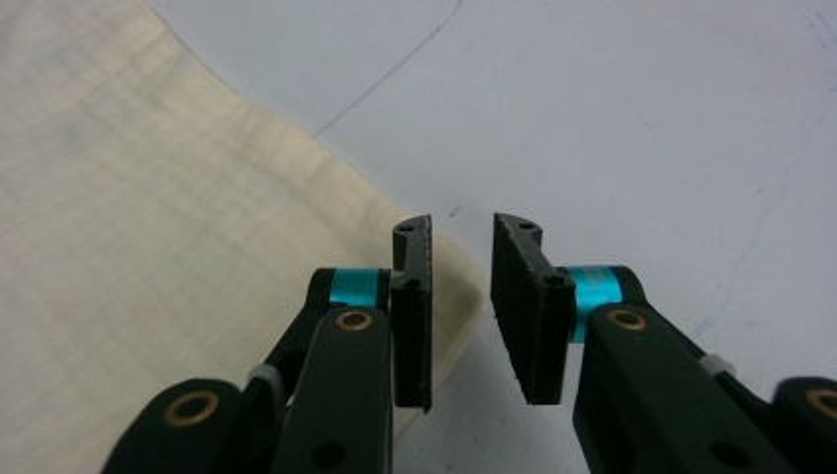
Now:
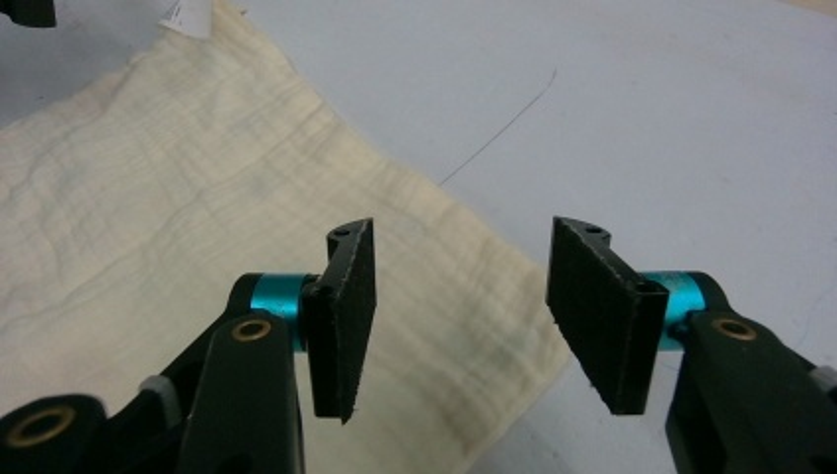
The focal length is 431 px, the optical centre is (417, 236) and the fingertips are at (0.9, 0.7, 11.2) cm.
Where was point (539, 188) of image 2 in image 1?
[440, 137]
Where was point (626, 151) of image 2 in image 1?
[541, 93]
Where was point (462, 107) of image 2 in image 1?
[347, 39]
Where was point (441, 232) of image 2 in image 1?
[312, 194]
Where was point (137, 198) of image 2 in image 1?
out of view
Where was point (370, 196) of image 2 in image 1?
[223, 151]
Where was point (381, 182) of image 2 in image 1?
[239, 133]
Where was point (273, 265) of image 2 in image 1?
[87, 244]
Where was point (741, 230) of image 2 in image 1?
[664, 182]
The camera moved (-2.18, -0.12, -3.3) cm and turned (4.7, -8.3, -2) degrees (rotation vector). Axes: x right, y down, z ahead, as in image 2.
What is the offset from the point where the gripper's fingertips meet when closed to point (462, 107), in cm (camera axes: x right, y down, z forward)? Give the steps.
In image 1: (347, 39)
Lens distortion: small
Corrected for the turn = (347, 39) rotated by (-4.7, 8.3, 2) degrees = (417, 81)
Disparity in x = 417 − 462 = -45 px
Pixels from centre = 417 − 417 = 0 px
Depth = (focal length × move right − pixels from centre × move ahead) ÷ disparity = (431 × (-2.18) − 0 × (-3.3)) ÷ (-45) = (-939.58 − 0) ÷ (-45) = -939.58 ÷ (-45) = 20.9 cm
Right of the camera = (x − centre x) × depth ÷ focal length = (462 − 417) × 20.9 ÷ 431 = 2.2 cm
Down from the camera = (y − centre y) × depth ÷ focal length = (107 − 236) × 20.9 ÷ 431 = -6.3 cm
From the fingertips = (right, down, depth) − fingertips = (2.2, -6.3, 20.9) − (0.9, 0.7, 11.2) = (1.3, -7.0, 9.7) cm
Between the fingers? no
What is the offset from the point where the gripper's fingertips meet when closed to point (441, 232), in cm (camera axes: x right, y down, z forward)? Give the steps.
In image 1: (312, 194)
Lens distortion: small
Corrected for the turn = (312, 194) rotated by (-4.7, 8.3, 2) degrees = (378, 228)
Disparity in x = 378 − 441 = -63 px
Pixels from centre = 378 − 417 = -39 px
Depth = (focal length × move right − pixels from centre × move ahead) ÷ disparity = (431 × (-2.18) − (-39) × (-3.3)) ÷ (-63) = (-939.58 − 128.7) ÷ (-63) = -1068.28 ÷ (-63) = 17.0 cm
Right of the camera = (x − centre x) × depth ÷ focal length = (441 − 417) × 17.0 ÷ 431 = 0.9 cm
Down from the camera = (y − centre y) × depth ÷ focal length = (232 − 236) × 17.0 ÷ 431 = -0.2 cm
From the fingertips = (right, down, depth) − fingertips = (0.9, -0.2, 17.0) − (0.9, 0.7, 11.2) = (0.0, -0.9, 5.8) cm
Between the fingers? no
